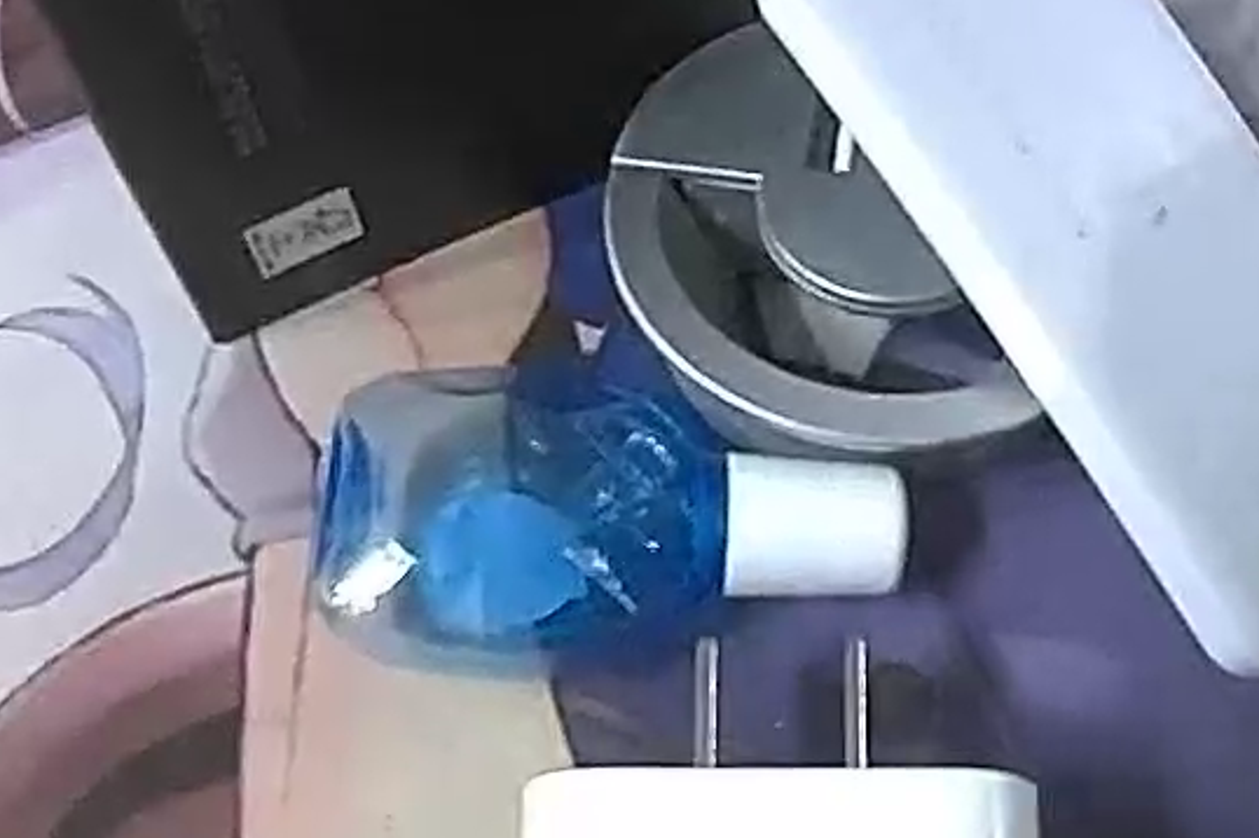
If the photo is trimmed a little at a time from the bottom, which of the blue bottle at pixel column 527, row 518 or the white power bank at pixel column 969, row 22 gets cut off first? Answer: The blue bottle
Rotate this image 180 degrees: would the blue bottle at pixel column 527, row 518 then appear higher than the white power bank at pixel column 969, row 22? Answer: Yes
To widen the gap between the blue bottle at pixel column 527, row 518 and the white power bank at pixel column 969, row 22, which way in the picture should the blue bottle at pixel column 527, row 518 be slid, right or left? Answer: Left
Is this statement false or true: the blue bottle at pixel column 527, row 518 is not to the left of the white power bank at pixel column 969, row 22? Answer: False
